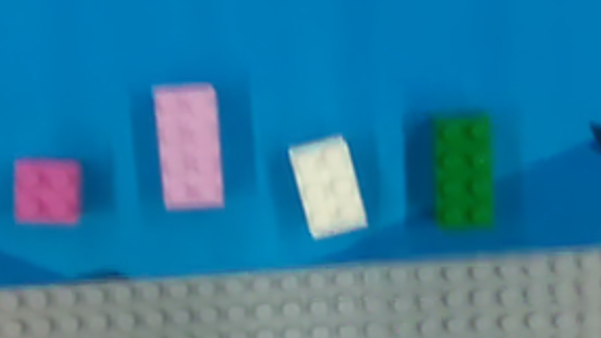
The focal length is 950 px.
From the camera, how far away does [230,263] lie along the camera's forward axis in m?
0.28

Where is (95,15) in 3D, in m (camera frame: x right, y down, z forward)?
(-0.056, -0.042, 0.264)

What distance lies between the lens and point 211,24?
0.27 m

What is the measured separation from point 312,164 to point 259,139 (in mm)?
18

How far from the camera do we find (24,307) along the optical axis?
275 mm

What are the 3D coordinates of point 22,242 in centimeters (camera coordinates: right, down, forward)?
(-8.0, 2.1, 27.3)

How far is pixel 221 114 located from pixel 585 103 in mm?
104

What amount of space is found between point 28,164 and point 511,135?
0.445 ft

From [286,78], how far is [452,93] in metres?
0.05

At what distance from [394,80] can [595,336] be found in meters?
0.10

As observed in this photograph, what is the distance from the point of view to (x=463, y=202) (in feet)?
0.87

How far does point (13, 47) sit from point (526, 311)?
166 millimetres

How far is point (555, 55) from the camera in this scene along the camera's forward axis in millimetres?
269

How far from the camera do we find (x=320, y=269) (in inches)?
10.89

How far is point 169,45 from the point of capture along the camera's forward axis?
10.45 inches

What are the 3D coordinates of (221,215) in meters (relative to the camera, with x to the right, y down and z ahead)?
(-0.023, 0.013, 0.274)

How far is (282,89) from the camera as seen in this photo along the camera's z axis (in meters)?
0.27

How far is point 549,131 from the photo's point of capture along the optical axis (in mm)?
273
